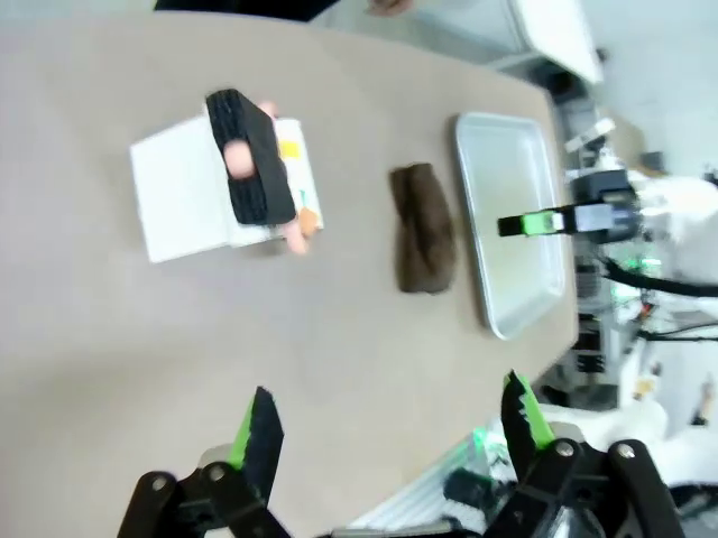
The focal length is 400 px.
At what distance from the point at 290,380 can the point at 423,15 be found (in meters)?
2.413

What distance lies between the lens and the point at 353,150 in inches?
17.85

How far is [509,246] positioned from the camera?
0.683 m

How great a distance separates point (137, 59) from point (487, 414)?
0.689 metres

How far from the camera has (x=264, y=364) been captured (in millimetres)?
380

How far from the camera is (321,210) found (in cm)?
42.5

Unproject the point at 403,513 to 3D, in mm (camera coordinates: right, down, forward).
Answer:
(72, 445, 721)

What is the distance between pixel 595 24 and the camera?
2.735 meters

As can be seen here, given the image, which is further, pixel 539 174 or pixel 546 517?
pixel 539 174

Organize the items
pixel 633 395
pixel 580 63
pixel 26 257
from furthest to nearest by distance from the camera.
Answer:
1. pixel 633 395
2. pixel 580 63
3. pixel 26 257

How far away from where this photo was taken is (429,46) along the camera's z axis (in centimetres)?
202.8

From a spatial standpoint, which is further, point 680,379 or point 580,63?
point 680,379

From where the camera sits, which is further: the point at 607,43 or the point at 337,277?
the point at 607,43

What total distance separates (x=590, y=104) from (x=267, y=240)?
12.824 feet

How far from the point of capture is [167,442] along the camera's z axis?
12.29 inches

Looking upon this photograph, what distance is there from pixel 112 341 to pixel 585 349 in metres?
2.160

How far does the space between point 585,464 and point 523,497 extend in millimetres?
26

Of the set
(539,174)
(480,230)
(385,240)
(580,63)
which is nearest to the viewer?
(385,240)

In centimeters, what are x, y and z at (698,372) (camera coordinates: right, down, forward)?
(298.6, 74.2, 273.5)

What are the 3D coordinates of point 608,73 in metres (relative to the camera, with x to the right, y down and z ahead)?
(2.409, -2.164, 3.131)

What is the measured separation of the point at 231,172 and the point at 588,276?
7.723ft

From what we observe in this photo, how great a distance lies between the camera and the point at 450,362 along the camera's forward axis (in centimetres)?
57.0

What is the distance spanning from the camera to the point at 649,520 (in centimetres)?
6.3
